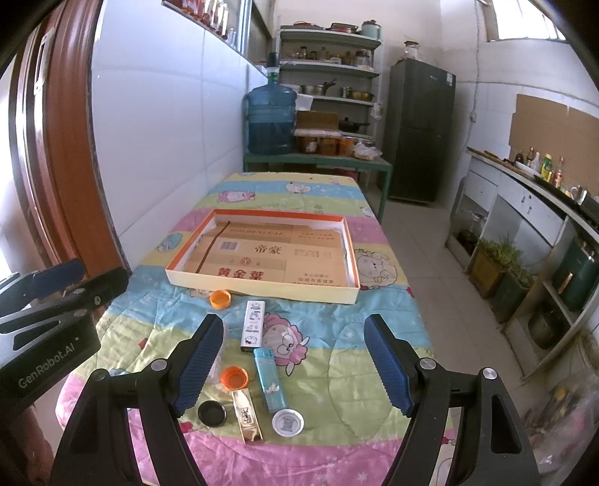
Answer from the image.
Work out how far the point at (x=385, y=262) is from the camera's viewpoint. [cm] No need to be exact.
41 centimetres
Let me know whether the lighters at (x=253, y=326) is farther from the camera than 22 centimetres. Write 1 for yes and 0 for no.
1
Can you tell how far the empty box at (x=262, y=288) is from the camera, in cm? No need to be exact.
32 centimetres
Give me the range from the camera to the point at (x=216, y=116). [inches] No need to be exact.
27 inches
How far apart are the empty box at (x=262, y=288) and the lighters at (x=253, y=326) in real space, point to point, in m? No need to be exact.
0.06 metres
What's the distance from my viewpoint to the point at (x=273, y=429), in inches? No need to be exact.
7 inches
